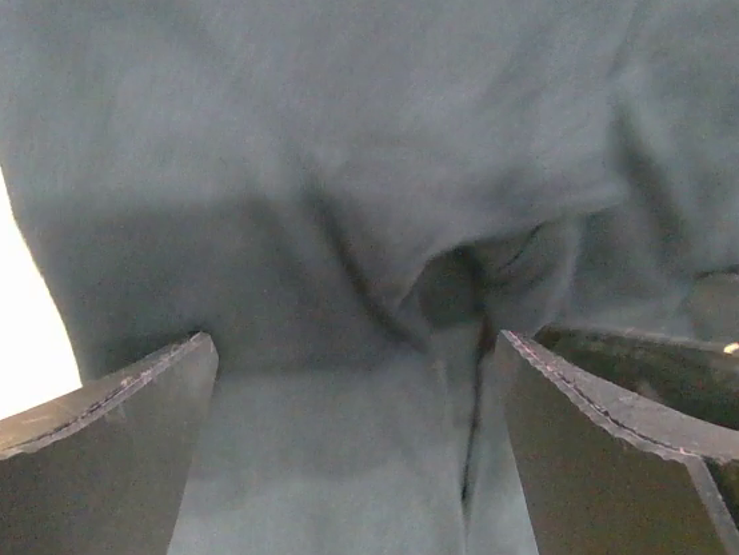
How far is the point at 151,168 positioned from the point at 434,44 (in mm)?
82

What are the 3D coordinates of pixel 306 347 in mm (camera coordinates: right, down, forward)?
(-19, 22, 161)

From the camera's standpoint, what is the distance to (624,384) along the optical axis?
0.410 feet

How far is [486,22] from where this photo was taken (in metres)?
0.146

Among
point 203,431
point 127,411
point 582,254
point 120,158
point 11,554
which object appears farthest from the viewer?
point 582,254

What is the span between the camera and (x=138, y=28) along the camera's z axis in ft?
0.399

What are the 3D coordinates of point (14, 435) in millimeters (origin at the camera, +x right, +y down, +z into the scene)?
(-52, 23, 76)

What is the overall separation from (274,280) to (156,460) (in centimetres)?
5.8

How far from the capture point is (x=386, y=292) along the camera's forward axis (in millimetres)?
159

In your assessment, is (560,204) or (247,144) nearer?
(247,144)

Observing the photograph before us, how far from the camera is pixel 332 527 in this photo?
18.0 cm

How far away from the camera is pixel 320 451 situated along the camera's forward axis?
17.2cm

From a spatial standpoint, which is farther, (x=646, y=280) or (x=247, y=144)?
(x=646, y=280)

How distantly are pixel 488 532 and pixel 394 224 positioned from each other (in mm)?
134

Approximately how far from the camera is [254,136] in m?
0.135

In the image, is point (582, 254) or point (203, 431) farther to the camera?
point (582, 254)

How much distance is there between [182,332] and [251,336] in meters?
0.019

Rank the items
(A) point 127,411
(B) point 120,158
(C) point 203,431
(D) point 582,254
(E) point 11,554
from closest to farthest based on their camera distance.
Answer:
(E) point 11,554 < (A) point 127,411 < (B) point 120,158 < (C) point 203,431 < (D) point 582,254

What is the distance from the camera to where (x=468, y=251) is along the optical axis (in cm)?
16.6

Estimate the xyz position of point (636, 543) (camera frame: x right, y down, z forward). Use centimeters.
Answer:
(3.7, 3.7, 7.1)

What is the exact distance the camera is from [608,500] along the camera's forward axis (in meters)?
0.079

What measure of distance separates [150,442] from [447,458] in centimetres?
11.1
